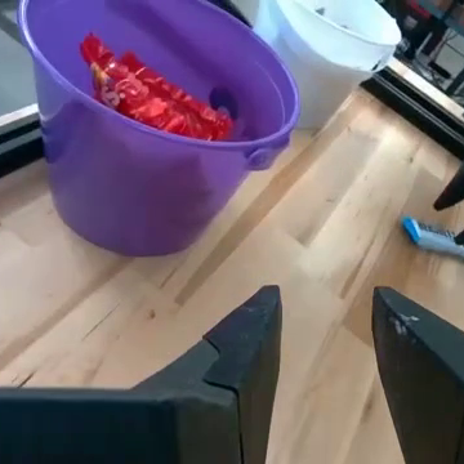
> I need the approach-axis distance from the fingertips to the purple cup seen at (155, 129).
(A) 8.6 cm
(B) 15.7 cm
A
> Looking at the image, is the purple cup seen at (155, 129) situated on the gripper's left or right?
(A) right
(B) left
B
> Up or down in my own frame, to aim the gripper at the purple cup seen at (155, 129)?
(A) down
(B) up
B
